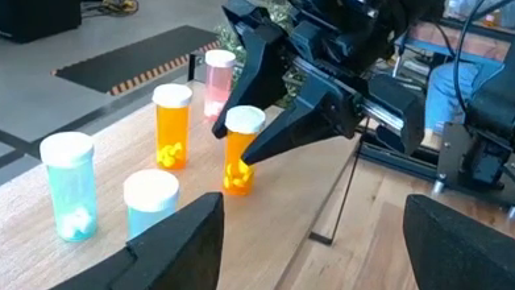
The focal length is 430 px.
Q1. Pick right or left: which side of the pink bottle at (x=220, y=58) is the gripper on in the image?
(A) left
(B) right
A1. B

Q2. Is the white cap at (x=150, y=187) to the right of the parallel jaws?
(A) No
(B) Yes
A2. A

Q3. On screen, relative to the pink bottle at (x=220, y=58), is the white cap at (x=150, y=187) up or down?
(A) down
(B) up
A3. A

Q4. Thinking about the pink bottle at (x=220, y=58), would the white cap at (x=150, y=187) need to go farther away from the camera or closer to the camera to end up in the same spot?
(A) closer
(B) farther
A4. B

